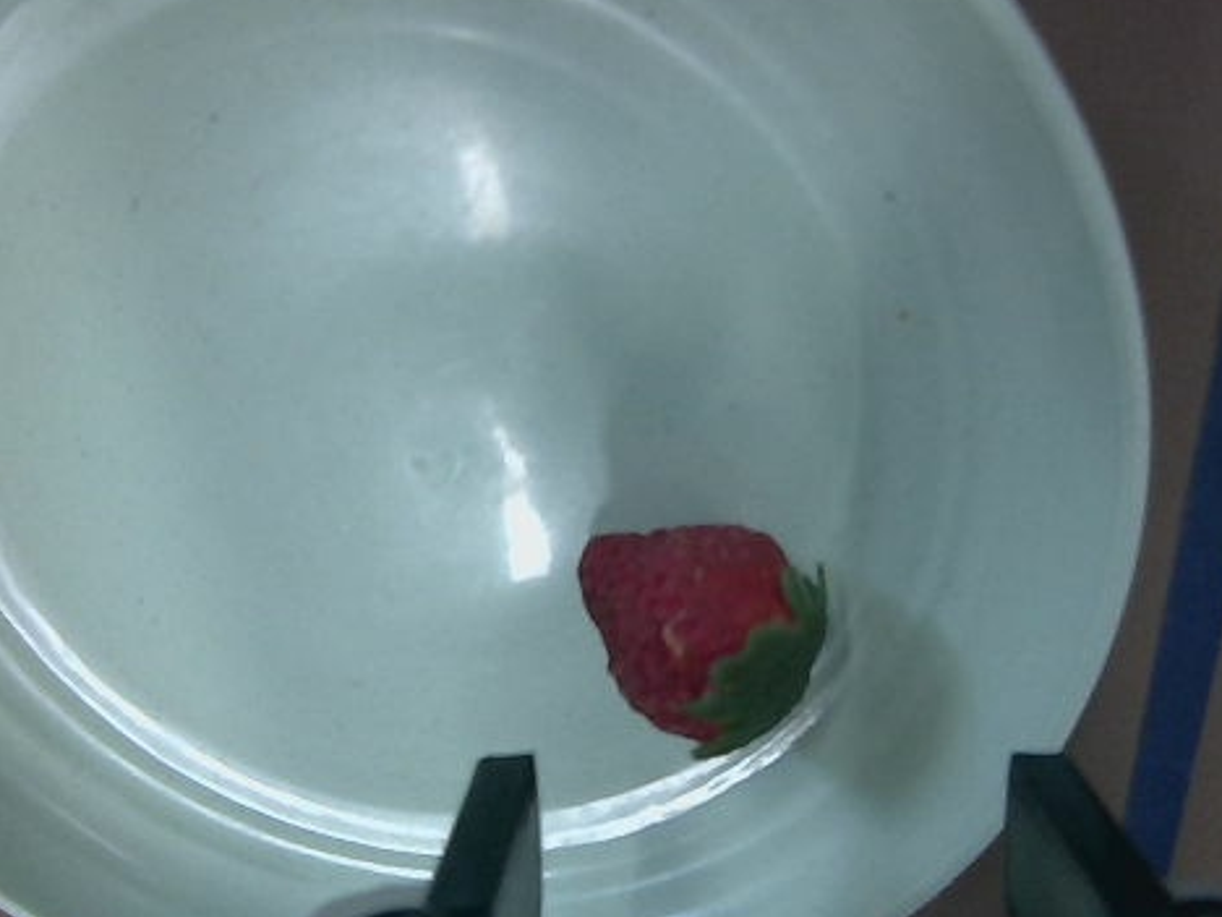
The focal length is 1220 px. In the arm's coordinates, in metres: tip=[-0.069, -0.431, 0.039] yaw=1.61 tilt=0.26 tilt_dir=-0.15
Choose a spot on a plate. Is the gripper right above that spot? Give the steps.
Plate: pixel (314, 262)
Spot straight below the gripper: (775, 736)
Gap right in the image: about -0.062 m
Gap up in the image: about 0.065 m
Image right, in the arm's axes = (cos(yaw), sin(yaw)) = (cos(1.61), sin(1.61)) = (-0.039, 0.999)
Image up, in the arm's axes = (-sin(yaw), cos(yaw)) = (-0.999, -0.039)
Move = gap right * image right + gap up * image up = -0.062 * (-0.039, 0.999) + 0.065 * (-0.999, -0.039) = (-0.063, -0.064) m
New position = tip + move = (-0.069, -0.431) + (-0.063, -0.064) = (-0.132, -0.495) m
Distance to move = sqrt((-0.063)^2 + (-0.064)^2) = 0.090 m
Lined up (within 0.02 m)? 0.090 >= 0.02, so no
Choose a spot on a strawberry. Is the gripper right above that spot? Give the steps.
Strawberry: pixel (708, 623)
Spot straight below the gripper: (775, 736)
Gap right in the image: about -0.009 m
Gap up in the image: about 0.019 m
Image right, in the arm's axes = (cos(yaw), sin(yaw)) = (cos(1.61), sin(1.61)) = (-0.039, 0.999)
Image up, in the arm's axes = (-sin(yaw), cos(yaw)) = (-0.999, -0.039)
Move = gap right * image right + gap up * image up = -0.009 * (-0.039, 0.999) + 0.019 * (-0.999, -0.039) = (-0.019, -0.010) m
New position = tip + move = (-0.069, -0.431) + (-0.019, -0.010) = (-0.088, -0.441) m
Distance to move = sqrt((-0.019)^2 + (-0.010)^2) = 0.021 m
Lined up (within 0.02 m)? 0.021 >= 0.02, so no
